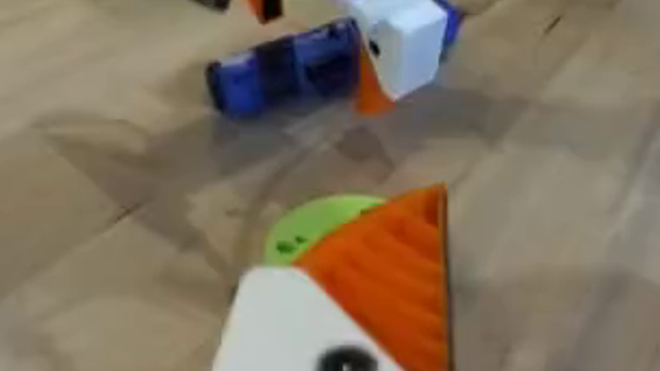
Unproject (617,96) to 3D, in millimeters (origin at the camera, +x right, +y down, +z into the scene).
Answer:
(221, -69, 584)

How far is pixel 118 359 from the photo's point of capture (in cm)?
37.1

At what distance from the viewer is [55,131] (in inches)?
20.07

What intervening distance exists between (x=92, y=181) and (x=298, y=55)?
15.3cm

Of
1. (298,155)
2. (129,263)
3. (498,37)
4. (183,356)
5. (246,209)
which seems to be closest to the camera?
(183,356)

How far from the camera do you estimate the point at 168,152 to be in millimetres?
499

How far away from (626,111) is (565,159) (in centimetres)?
9.2

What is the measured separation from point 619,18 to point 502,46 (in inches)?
5.67

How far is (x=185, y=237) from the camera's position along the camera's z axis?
437 mm

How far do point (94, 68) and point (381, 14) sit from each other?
0.23 m

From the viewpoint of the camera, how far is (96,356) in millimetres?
372

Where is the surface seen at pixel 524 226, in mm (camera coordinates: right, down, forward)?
(114, 24, 455)

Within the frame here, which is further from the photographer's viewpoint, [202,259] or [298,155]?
[298,155]

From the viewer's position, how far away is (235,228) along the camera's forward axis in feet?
1.46

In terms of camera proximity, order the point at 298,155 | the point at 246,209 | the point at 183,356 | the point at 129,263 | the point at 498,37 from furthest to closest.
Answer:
the point at 498,37
the point at 298,155
the point at 246,209
the point at 129,263
the point at 183,356

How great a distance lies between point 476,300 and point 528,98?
22.0cm

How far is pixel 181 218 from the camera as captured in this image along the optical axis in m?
0.45

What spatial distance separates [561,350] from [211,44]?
36.0cm

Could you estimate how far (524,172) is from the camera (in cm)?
49.9

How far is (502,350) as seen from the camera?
0.38 meters

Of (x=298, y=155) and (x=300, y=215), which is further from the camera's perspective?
(x=298, y=155)

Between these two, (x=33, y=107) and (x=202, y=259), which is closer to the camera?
(x=202, y=259)

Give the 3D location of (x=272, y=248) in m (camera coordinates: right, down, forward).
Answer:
(-0.028, 0.031, 0.403)
